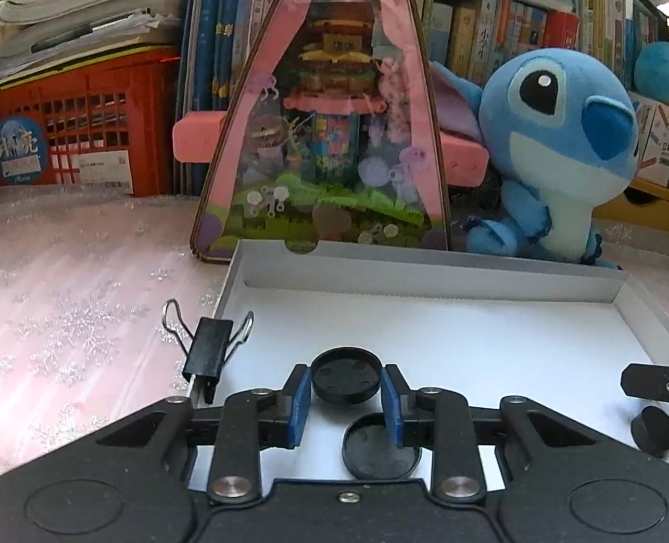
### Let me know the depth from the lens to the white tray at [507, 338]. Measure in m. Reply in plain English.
The camera is separated from the white tray at [507, 338] by 0.223 m.

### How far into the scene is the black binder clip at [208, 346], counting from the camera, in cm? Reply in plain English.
The black binder clip at [208, 346] appears at a camera distance of 15.3 cm.

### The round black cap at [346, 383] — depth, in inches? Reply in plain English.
Looking through the camera, the round black cap at [346, 383] is about 6.5 in away.

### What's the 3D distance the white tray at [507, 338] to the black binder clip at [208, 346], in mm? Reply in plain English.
Measured point to point, the white tray at [507, 338] and the black binder clip at [208, 346] are 175 mm apart.

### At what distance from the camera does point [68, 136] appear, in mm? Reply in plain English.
The estimated depth of point [68, 136] from the camera is 295 mm.

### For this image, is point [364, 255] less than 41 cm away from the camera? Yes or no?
yes

